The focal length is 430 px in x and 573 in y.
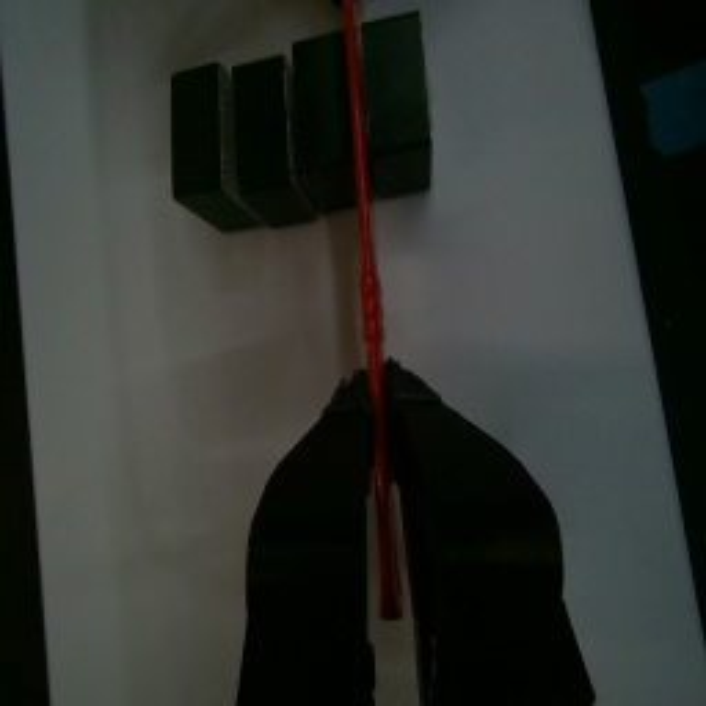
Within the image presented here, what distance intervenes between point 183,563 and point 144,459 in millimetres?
39

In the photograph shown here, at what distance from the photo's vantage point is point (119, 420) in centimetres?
19.8

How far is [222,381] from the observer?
0.191 m

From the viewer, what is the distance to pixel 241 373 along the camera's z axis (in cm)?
19.0

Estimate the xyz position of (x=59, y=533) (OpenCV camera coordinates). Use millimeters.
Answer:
(-136, 62, 198)

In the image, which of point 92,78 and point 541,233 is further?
point 92,78

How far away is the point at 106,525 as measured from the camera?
19.5 centimetres

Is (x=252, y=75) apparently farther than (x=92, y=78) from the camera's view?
No

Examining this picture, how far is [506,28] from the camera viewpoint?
0.181 meters

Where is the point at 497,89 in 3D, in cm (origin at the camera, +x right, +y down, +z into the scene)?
(6.1, -8.3, 17.9)

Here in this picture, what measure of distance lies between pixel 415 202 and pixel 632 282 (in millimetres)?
88

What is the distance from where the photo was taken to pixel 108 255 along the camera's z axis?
206 mm

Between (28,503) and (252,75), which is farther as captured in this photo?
(28,503)

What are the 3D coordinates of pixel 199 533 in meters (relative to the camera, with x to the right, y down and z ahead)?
(-0.066, 0.058, 0.187)

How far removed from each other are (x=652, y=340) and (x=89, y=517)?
0.797 feet

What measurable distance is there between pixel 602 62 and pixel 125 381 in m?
0.229

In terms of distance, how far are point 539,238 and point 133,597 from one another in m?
0.207

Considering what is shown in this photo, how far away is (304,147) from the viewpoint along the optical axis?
15.3 cm

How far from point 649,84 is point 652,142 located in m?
0.018

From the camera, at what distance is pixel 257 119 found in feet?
0.514

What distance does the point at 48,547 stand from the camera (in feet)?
0.651
